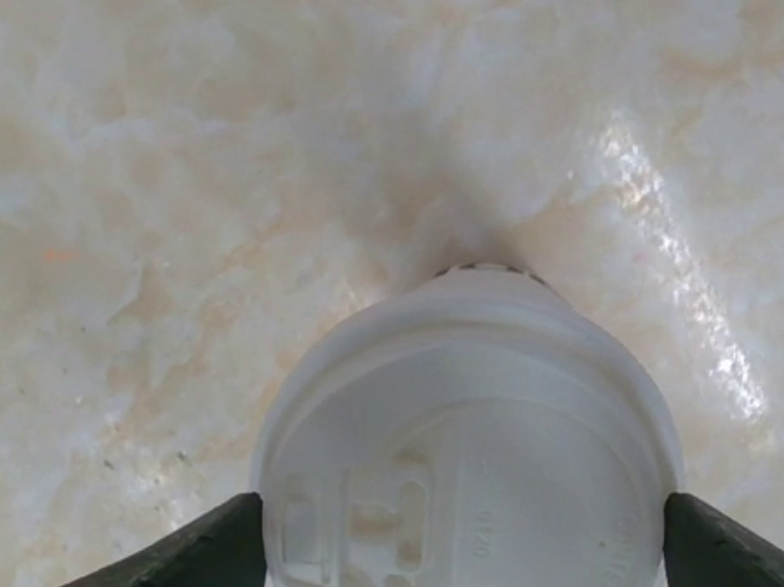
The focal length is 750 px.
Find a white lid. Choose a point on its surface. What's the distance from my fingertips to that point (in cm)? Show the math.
Where the fingertips would meet: pixel (465, 506), depth ≈ 14.9 cm
White lid: pixel (466, 454), depth ≈ 13.7 cm
Ahead = object depth - fingertip depth = 13.7 - 14.9 = -1.2 cm
Right of the fingertips ≈ 0.1 cm
Down from the fingertips ≈ -1.1 cm
Distance = sqrt(ahead^2 + right^2 + down^2) = sqrt((-1.2)^2 + 0.1^2 + (-1.1)^2) = 1.6 cm
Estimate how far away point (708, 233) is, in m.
0.26
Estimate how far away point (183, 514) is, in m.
0.29
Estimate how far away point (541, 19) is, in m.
0.24
